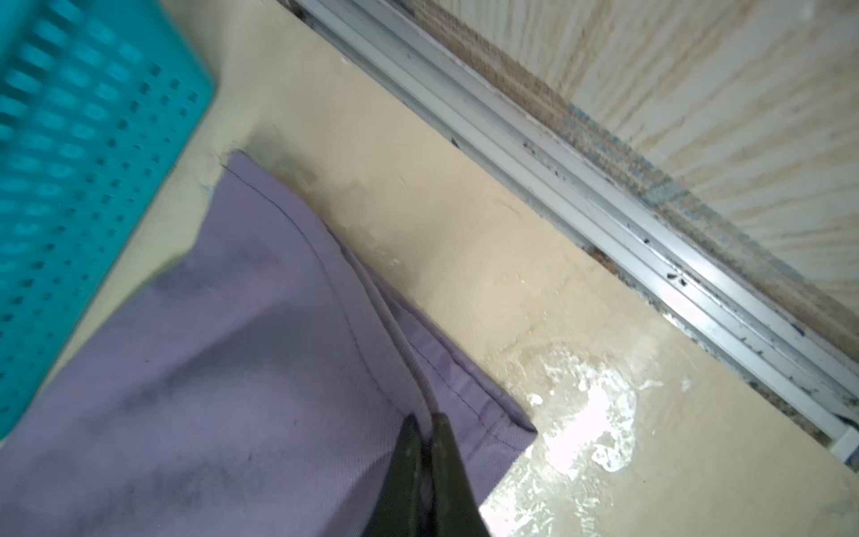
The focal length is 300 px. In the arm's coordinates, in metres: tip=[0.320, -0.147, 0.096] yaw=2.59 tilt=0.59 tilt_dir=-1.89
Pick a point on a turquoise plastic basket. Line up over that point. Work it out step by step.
Turquoise plastic basket: at (105, 86)
Spot straight below the gripper: (443, 390)
Error right in the image ≈ -0.159 m
Error up in the image ≈ 0.134 m
Image right, in the arm's axes = (cos(yaw), sin(yaw)) = (cos(2.59), sin(2.59)) = (-0.852, 0.524)
Image up, in the arm's axes = (-sin(yaw), cos(yaw)) = (-0.524, -0.852)
Move = error right × image right + error up × image up = -0.159 × (-0.852, 0.524) + 0.134 × (-0.524, -0.852) = (0.065, -0.197) m
New position = tip + move = (0.320, -0.147) + (0.065, -0.197) = (0.385, -0.344) m
Distance to move = √(0.065² + (-0.197)²) = 0.207 m
Lined up before the move (within 0.02 m)? 0.207 ≥ 0.02, so no
